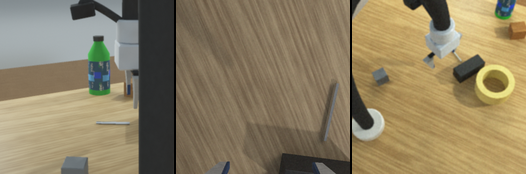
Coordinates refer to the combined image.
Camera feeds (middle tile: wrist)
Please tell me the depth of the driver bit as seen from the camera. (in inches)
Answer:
9 in
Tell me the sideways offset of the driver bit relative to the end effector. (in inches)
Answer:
3 in right
